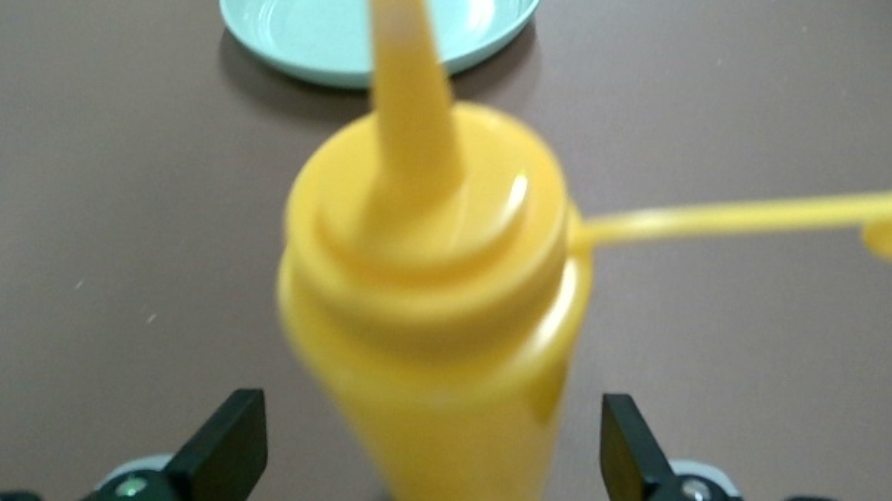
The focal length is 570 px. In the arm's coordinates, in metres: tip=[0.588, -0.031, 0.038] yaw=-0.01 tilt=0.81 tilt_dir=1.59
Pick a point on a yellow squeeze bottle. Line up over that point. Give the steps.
Yellow squeeze bottle: at (435, 284)
Going straight down, the gripper lands at: (439, 405)
Gap right in the image ≈ 0.008 m
Gap up in the image ≈ -0.026 m, ignoring height (the point only appears above the landing spot because of the viewpoint)
Image right, in the arm's axes = (cos(yaw), sin(yaw)) = (cos(-0.01), sin(-0.01)) = (1.000, -0.010)
Image up, in the arm's axes = (-sin(yaw), cos(yaw)) = (0.010, 1.000)
Move = gap right * image right + gap up * image up = 0.008 * (1.000, -0.010) + (-0.026) * (0.010, 1.000) = (0.008, -0.026) m
New position = tip + move = (0.588, -0.031) + (0.008, -0.026) = (0.596, -0.057) m
Distance to move = sqrt(0.008^2 + (-0.026)^2) = 0.027 m
Lined up before moving (within 0.02 m)? 0.027 >= 0.02, so no
